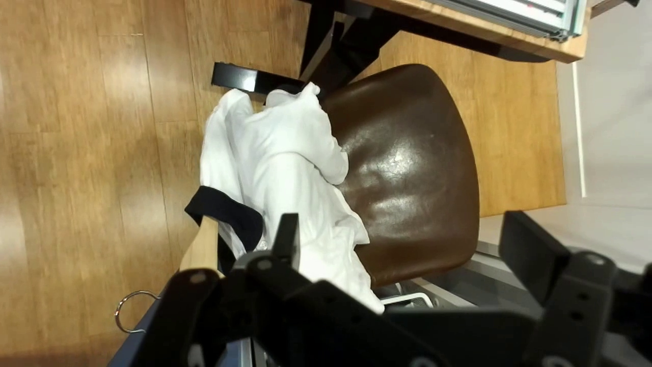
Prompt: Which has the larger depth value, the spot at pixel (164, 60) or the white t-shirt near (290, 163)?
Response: The spot at pixel (164, 60).

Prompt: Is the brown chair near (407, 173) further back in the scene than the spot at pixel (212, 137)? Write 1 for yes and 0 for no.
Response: 1

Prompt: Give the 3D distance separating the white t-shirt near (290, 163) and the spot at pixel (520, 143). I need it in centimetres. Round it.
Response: Approx. 142 centimetres.

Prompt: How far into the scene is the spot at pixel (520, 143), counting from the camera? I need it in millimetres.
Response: Approx. 1606 millimetres.

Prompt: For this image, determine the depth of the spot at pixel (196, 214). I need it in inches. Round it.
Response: Approx. 20 inches.

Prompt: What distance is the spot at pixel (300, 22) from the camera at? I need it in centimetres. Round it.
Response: Approx. 138 centimetres.

